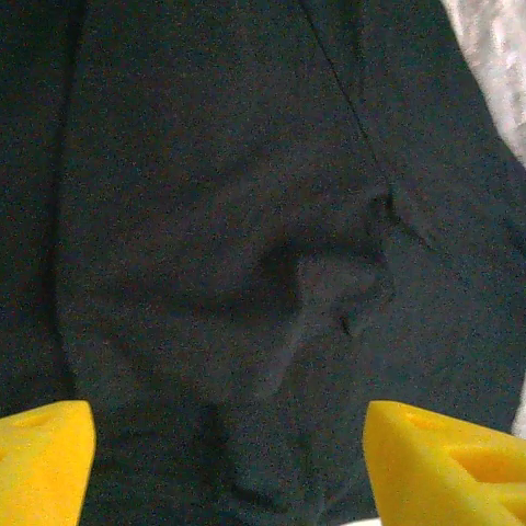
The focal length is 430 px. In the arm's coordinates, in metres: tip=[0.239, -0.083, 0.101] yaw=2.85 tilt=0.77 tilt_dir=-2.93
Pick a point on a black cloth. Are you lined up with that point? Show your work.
Black cloth: at (230, 224)
Spot straight below the gripper: (81, 343)
Gap right in the picture ≈ 0.067 m
Gap up in the picture ≈ 0.043 m
Picture right, in the arm's axes = (cos(yaw), sin(yaw)) = (cos(2.85), sin(2.85)) = (-0.958, 0.287)
Picture up, in the arm's axes = (-sin(yaw), cos(yaw)) = (-0.287, -0.958)
Move = gap right × picture right + gap up × picture up = 0.067 × (-0.958, 0.287) + 0.043 × (-0.287, -0.958) = (-0.077, -0.022) m
Target = tip + move = (0.239, -0.083) + (-0.077, -0.022) = (0.162, -0.105) m
Length of the move = √((-0.077)² + (-0.022)²) = 0.080 m
Lined up (within 0.02 m)? 0.080 ≥ 0.02, so no
